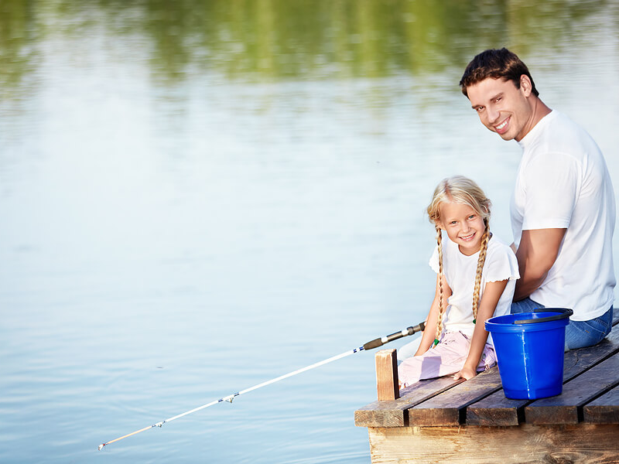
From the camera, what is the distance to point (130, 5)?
177 ft

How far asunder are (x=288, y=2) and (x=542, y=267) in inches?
1688

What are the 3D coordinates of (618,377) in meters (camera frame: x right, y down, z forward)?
(0.94, 0.44, 6.68)

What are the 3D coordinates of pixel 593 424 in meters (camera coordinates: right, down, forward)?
(0.81, 0.54, 6.24)

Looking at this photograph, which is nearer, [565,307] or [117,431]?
[565,307]

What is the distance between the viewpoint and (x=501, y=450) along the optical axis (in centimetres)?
642

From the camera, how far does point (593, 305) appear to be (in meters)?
7.29

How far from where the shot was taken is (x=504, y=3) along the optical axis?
44987 mm

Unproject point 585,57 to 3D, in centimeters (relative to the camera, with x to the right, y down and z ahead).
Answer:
(376, -238, 3002)

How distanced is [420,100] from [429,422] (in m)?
19.2

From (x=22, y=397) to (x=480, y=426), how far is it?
4.76m

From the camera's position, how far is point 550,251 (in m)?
7.04

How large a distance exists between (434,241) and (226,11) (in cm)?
3562

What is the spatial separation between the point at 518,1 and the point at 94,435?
36080 mm

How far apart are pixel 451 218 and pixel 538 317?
623 millimetres

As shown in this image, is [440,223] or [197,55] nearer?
[440,223]

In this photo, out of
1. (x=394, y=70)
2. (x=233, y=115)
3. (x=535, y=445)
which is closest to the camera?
(x=535, y=445)

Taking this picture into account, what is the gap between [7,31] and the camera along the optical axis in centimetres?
4522

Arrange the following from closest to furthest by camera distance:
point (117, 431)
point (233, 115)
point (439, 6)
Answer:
point (117, 431) → point (233, 115) → point (439, 6)

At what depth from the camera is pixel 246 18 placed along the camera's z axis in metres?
45.9

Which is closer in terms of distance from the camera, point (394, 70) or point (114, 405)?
point (114, 405)

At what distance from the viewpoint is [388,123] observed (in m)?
23.1

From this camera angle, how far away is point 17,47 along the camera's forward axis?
134 feet
